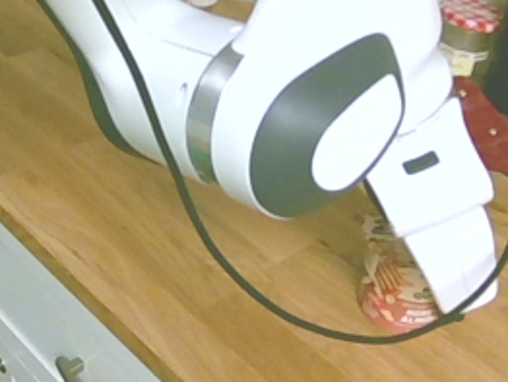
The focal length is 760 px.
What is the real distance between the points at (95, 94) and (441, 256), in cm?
22.9
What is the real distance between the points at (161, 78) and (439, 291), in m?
0.215
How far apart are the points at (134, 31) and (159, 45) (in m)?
0.020
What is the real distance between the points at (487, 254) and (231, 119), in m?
0.192
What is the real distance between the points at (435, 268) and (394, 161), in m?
0.069
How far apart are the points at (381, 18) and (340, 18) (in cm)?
2.6
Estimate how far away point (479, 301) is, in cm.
47.8
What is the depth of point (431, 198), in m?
0.440
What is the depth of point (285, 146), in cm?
36.7
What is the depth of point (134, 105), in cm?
43.4
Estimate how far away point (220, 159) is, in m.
0.384
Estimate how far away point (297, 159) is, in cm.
37.1
